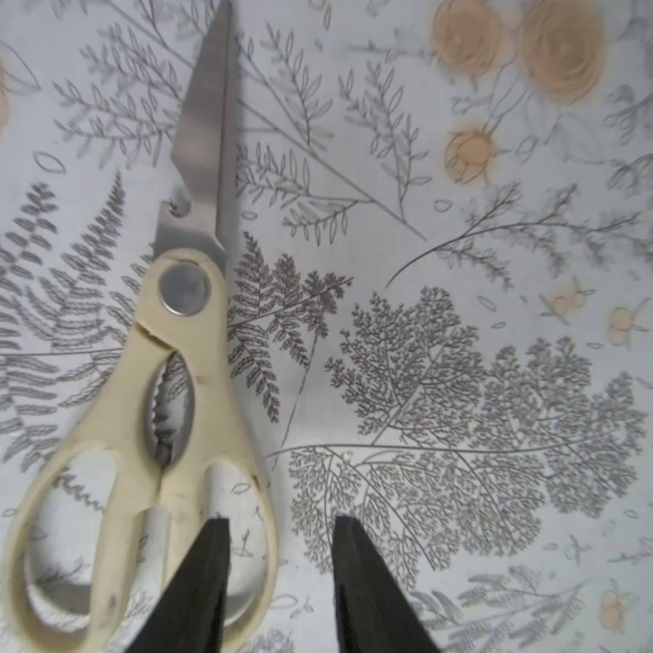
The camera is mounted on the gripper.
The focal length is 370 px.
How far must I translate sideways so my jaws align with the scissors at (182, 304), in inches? left by 1.2 in
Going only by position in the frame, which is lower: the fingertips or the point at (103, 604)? the point at (103, 604)
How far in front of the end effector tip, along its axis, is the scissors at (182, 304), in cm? 4.0 cm
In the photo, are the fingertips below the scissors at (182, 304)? yes
